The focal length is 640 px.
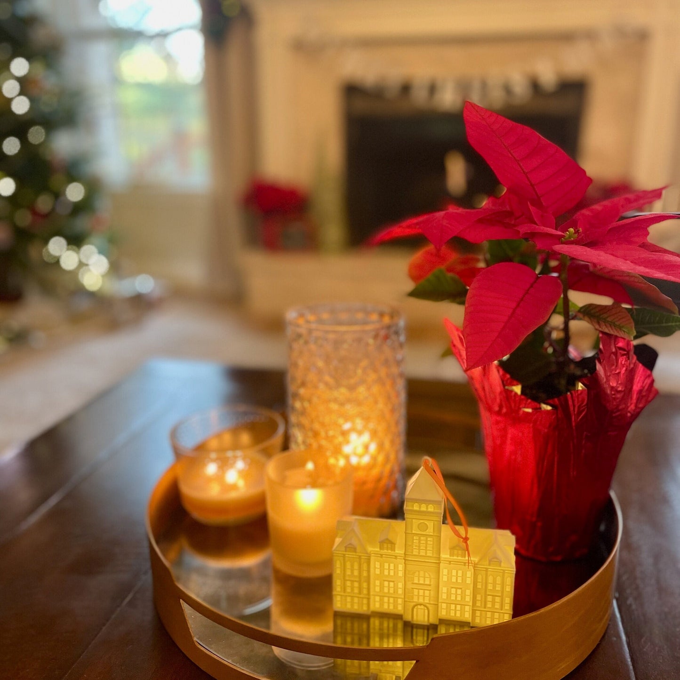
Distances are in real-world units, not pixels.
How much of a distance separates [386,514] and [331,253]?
2.43m

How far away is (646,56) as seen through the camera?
262 centimetres

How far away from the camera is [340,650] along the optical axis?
45 cm

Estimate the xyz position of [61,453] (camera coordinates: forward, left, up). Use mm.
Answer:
(853, 371, -152)

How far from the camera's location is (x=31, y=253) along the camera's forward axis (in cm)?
323

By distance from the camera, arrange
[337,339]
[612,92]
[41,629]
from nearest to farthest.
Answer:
[41,629]
[337,339]
[612,92]

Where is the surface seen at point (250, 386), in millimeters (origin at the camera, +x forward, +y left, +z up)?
(1073, 150, -77)

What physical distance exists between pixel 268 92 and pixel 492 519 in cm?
276

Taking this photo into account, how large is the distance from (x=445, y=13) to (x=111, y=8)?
1987mm

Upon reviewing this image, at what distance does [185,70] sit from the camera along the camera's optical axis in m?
3.56

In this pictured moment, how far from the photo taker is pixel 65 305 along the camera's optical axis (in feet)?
10.7

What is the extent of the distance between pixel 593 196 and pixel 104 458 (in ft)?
6.06

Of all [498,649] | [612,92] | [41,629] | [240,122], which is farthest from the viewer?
[240,122]

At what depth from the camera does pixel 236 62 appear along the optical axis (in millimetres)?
3145

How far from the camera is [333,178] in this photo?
3.10 metres

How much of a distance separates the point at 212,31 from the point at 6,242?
4.59 feet

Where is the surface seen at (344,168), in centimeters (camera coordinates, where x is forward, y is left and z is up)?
(318, -2, 85)

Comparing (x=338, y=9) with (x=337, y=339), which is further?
(x=338, y=9)

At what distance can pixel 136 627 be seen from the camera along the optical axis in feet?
1.79

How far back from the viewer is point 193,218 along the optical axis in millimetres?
3795

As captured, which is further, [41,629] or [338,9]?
[338,9]

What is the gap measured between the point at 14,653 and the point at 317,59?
2.95 m

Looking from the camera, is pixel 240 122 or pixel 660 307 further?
pixel 240 122
